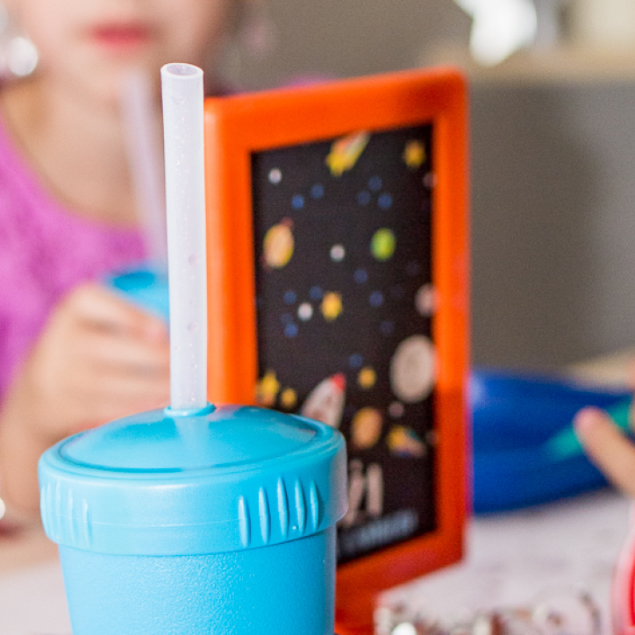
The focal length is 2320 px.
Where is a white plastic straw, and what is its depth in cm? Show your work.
Position in the image: (186, 231)
Endpoints: (181, 62), (191, 410)
Size in pixels = sqrt((191 - 181)^2 + (410 - 62)^2) = 348 px
True size: about 7.6 cm
Distance from the camera = focal length * true size / size in pixels = 2320 * 7.6 / 348 = 50.7 cm
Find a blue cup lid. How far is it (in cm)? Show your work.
Position in the image: (194, 482)
Endpoints: (41, 493), (344, 472)
Size in pixels = sqrt((344 - 41)^2 + (493 - 472)^2) = 304 px
True size: about 6.5 cm
Distance from the camera = focal length * true size / size in pixels = 2320 * 6.5 / 304 = 49.6 cm
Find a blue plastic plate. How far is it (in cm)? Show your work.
Position in the image: (525, 438)
Endpoints: (505, 510), (544, 378)
Size in pixels = sqrt((544 - 505)^2 + (510 - 378)^2) = 138 px
True size: about 5.6 cm
Distance from the camera = focal length * true size / size in pixels = 2320 * 5.6 / 138 = 94.1 cm
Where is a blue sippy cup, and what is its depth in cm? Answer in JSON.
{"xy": [200, 595], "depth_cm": 50.0}
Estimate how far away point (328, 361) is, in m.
0.617
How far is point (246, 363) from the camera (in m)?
0.588
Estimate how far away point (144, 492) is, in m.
0.489
